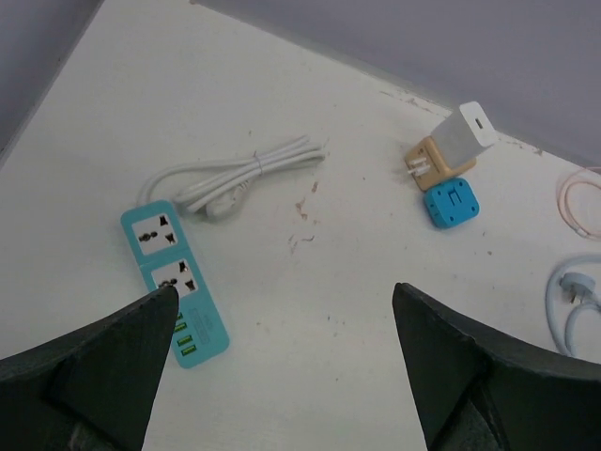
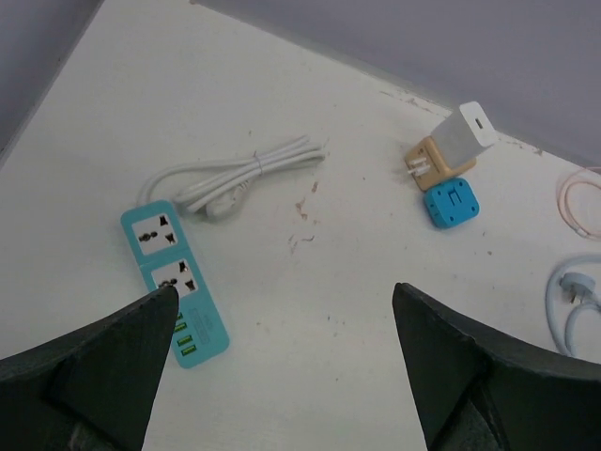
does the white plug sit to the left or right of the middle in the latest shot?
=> right
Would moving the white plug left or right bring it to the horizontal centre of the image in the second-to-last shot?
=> left
